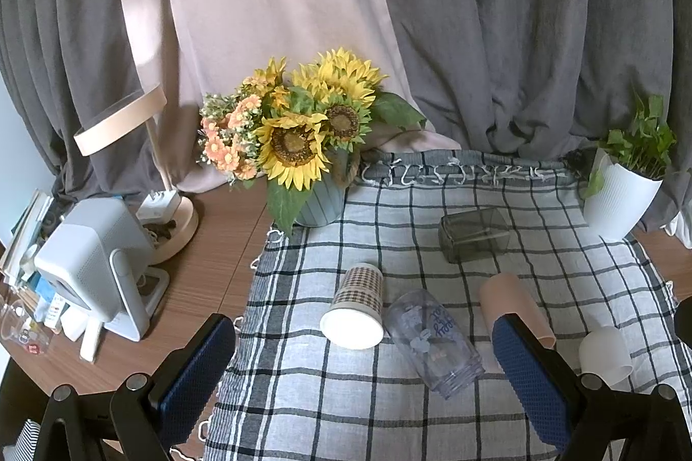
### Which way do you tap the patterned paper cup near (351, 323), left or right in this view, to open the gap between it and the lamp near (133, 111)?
right

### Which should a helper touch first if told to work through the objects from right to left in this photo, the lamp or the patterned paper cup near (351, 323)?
the patterned paper cup

